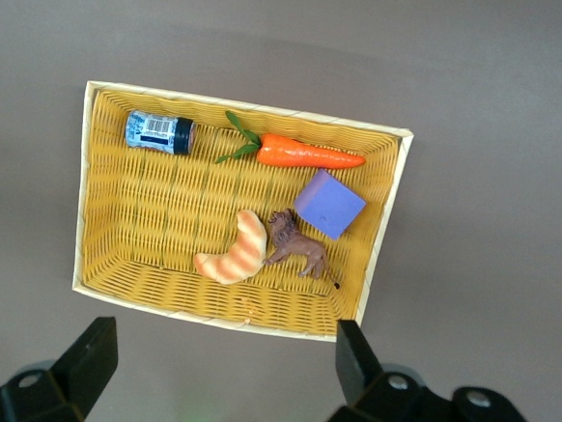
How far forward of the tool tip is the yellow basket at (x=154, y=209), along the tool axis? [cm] Approximately 37.3 cm.
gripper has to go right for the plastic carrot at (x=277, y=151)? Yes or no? Yes.
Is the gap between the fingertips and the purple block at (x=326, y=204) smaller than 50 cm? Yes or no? Yes.
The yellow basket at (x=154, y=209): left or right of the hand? Left.
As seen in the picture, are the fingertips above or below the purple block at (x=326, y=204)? Below.
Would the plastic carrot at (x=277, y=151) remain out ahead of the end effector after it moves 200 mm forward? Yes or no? Yes.
